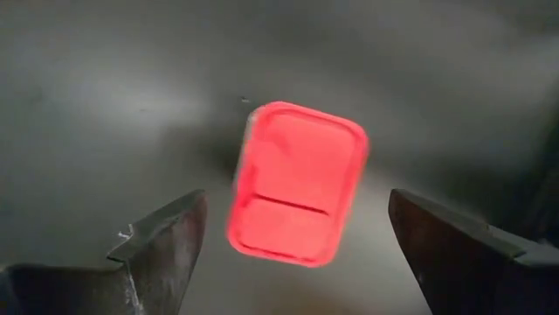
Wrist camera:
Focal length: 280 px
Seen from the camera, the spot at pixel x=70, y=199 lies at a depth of 0.188m.
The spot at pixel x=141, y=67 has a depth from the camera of 0.180m.
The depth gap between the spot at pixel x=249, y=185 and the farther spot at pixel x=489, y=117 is 0.092m.
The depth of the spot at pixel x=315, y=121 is 0.113m.
